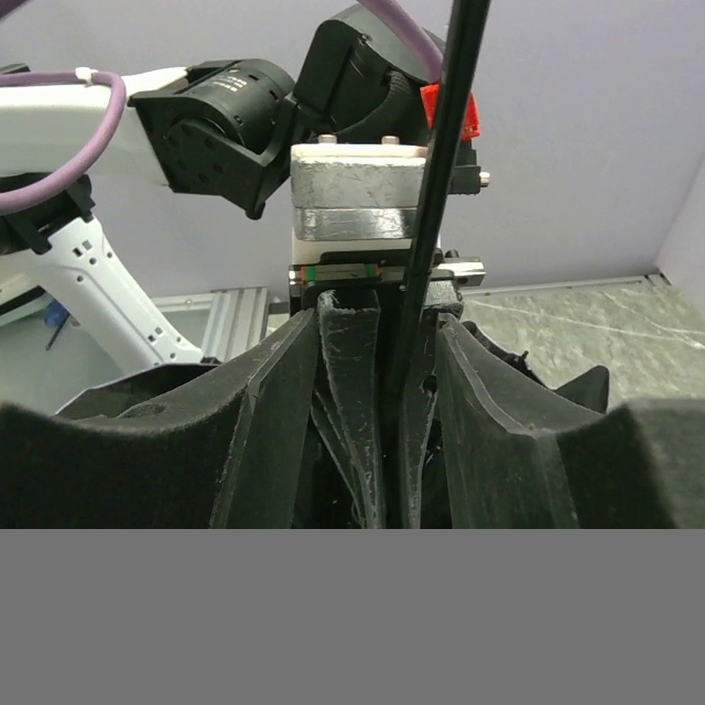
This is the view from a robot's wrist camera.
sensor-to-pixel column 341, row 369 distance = 7.3 inches
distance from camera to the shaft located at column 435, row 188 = 4.6 inches
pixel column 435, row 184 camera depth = 4.6 inches
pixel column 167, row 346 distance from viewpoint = 19.4 inches
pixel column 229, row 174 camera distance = 10.0 inches
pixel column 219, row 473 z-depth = 2.5 inches
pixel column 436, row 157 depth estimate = 4.4 inches
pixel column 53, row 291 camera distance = 17.0 inches
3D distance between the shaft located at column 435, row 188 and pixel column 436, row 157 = 0.3 inches
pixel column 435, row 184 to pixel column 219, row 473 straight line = 3.2 inches
